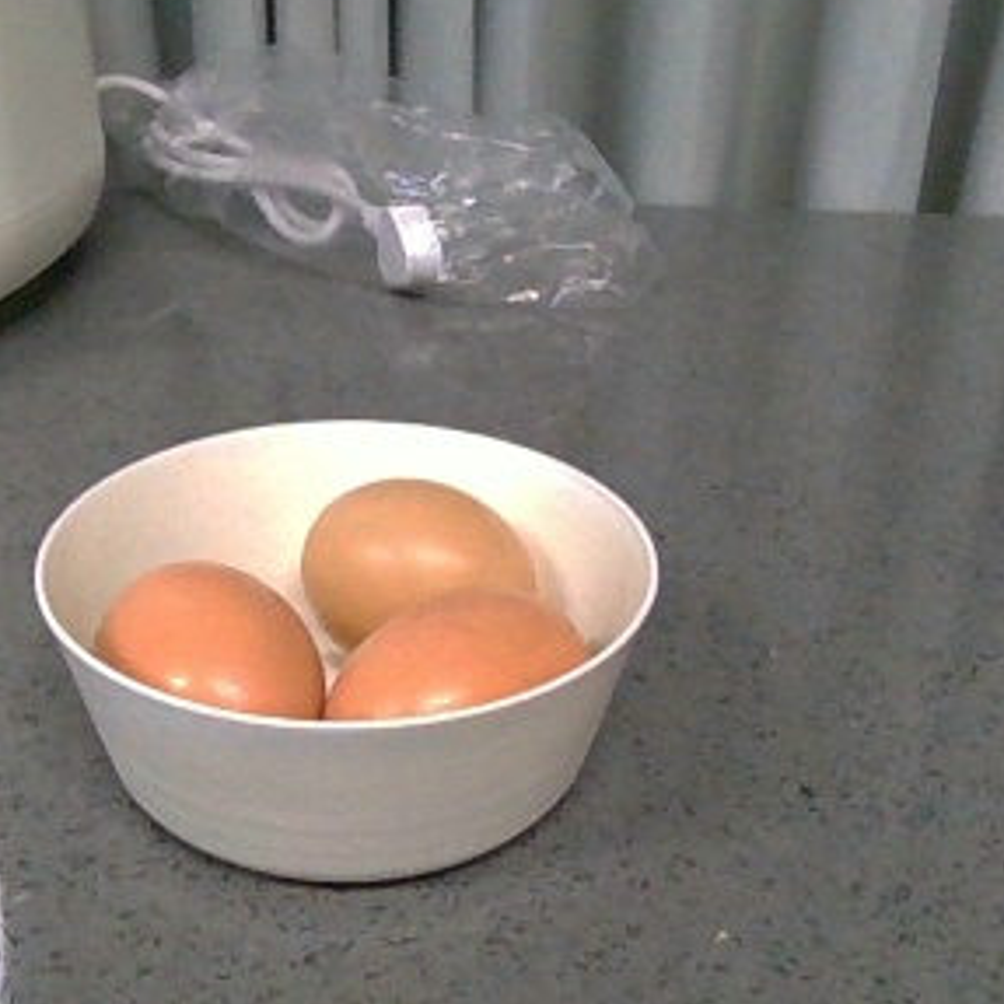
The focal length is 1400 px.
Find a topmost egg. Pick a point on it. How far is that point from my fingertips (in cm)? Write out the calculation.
Where the fingertips would meet: at (528, 917), depth ≈ 10.0 cm
Topmost egg: at (397, 543), depth ≈ 28.8 cm
Ahead = object depth − fingertip depth = 28.8 − 10.0 = 18.8 cm
Right of the fingertips ≈ -1.2 cm
Down from the fingertips ≈ -3.5 cm
Straight-line distance = √(ahead² + right² + down²) = √(18.8² + (-1.2)² + (-3.5)²) = 19.2 cm
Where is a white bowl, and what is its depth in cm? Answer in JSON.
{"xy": [295, 799], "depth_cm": 23.3}
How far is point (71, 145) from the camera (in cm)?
51.1
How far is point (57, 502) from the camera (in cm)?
39.0
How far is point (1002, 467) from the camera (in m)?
0.42
